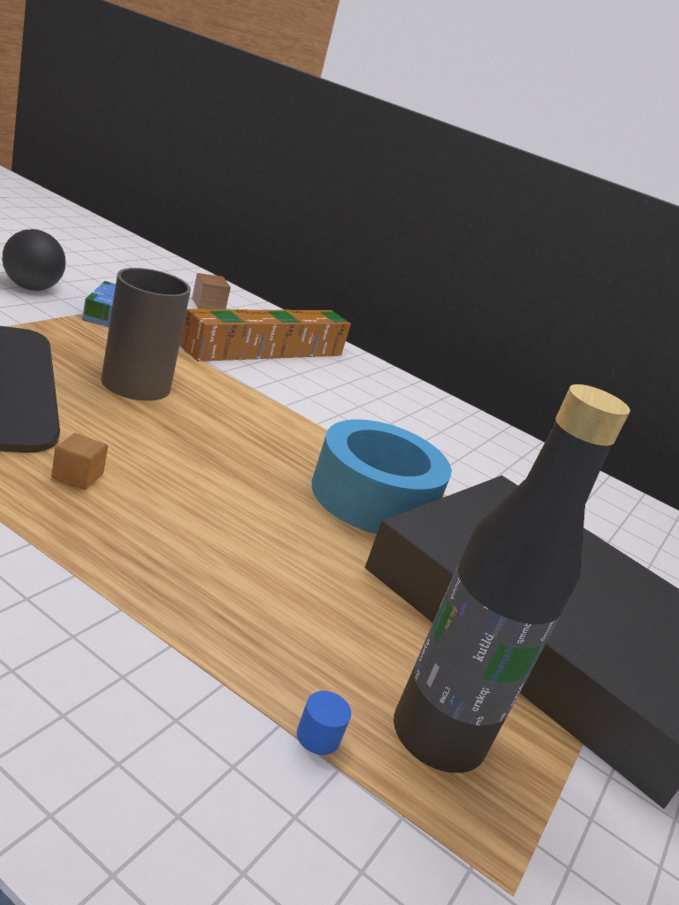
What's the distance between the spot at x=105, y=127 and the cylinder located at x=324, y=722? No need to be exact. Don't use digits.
One thousand two hundred thirty-two millimetres
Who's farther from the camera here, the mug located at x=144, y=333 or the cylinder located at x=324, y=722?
The mug
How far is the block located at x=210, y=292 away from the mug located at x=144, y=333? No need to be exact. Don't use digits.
Two hundred ninety-one millimetres
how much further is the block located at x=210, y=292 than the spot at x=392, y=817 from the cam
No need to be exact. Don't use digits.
Five hundred sixty-five millimetres
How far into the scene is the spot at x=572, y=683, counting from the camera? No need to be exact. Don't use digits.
Five hundred ten millimetres
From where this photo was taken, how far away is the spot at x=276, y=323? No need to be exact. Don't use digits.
Nine hundred millimetres
